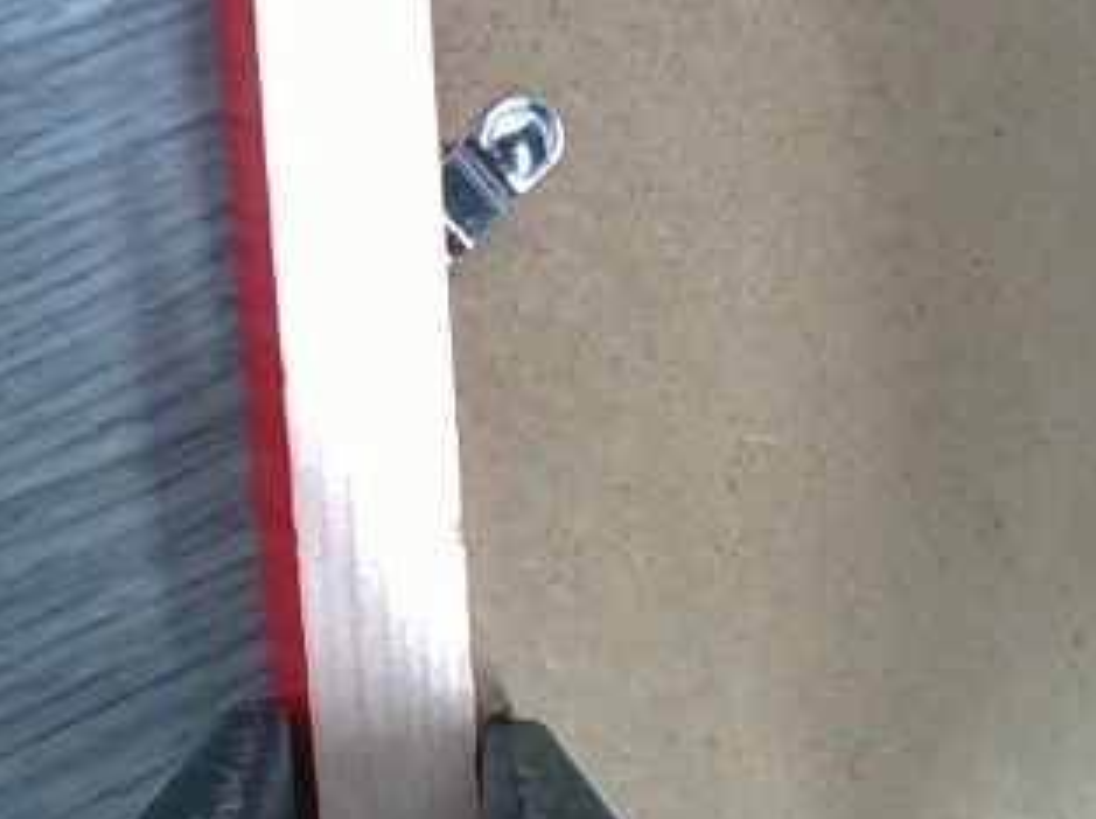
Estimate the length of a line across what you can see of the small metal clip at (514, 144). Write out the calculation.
True size ≈ 1.5 cm
Endpoints: (447, 212), (551, 108)
Size in pixels = sqrt((551 - 447)^2 + (212 - 108)^2) = 147 px
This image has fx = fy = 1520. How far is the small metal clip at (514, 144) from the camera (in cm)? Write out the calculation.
Depth = focal length * true size / size in pixels = 1520 * 1.5 / 147 = 15.5 cm
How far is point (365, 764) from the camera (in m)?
0.142
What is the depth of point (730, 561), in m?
0.158
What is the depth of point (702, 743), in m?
0.160
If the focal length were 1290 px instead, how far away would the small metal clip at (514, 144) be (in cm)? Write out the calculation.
Depth = focal length * true size / size in pixels = 1290 * 1.5 / 147 = 13.2 cm
